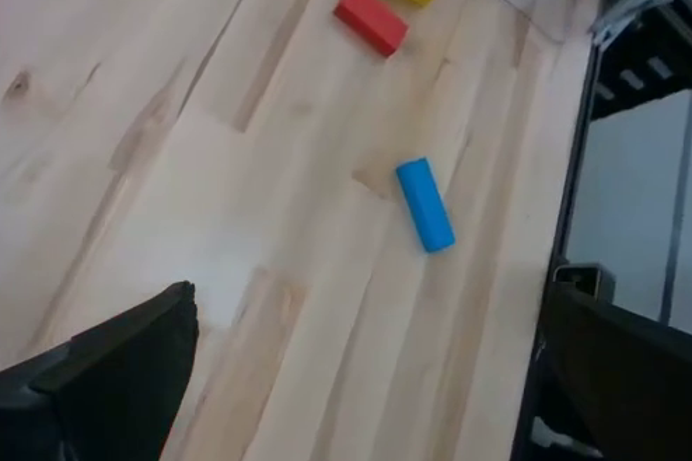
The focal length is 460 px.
Right now, the blue block seen at (415,171) is 27.3cm from the gripper tips.
Right now, the small solid red rectangular block seen at (362,10) is 32.2cm from the gripper tips.
